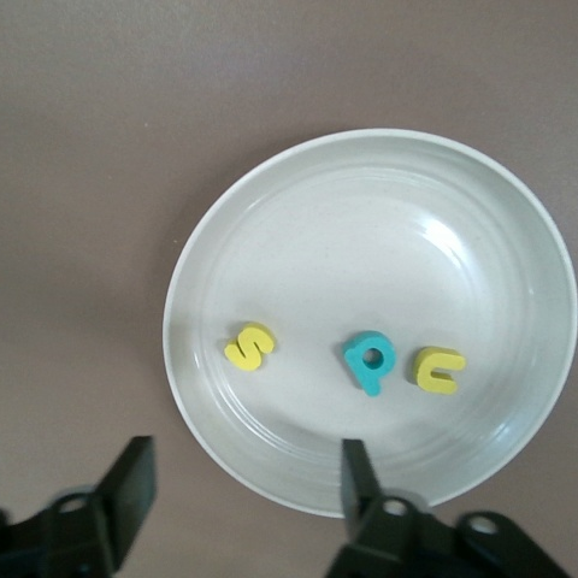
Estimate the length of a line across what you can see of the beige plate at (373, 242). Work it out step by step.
Real size ~ 19.6 cm
Edge pixels: (163, 345), (577, 297)
Apparent size = sqrt((577 - 163)**2 + (345 - 297)**2) = 417 px
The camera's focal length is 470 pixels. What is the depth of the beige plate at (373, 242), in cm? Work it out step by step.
Distance from the camera = focal length * real size / apparent size = 470 * 19.6 / 417 = 22.1 cm
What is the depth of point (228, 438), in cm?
24.7
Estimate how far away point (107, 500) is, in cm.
11.8
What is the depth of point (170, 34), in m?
0.21
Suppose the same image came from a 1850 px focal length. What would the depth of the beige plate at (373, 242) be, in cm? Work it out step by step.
Distance from the camera = focal length * real size / apparent size = 1850 * 19.6 / 417 = 87.0 cm
